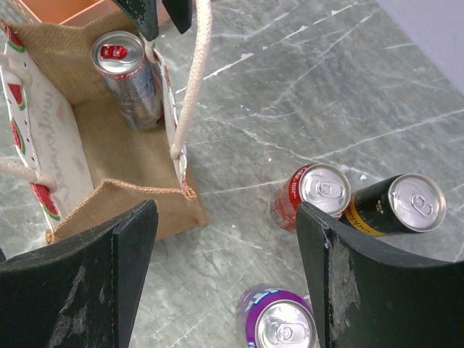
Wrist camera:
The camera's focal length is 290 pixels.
Q1. How far must the fingertips go to be at the purple Fanta can at (279, 326)?
a) 9 inches
b) 14 inches
c) 6 inches
d) 22 inches
A1. c)

Q2. Left or right of the gripper: the black can at (398, 207)?
a) right
b) left
A2. a)

Q3. Tell me how far the end effector's fingertips are from the red Coke can at (315, 192).
a) 6 inches
b) 13 inches
A3. a)

Q4. With 4 inches more along my pointing direction, would I still be short of the black can at (398, 207)?
a) No
b) Yes
A4. a)

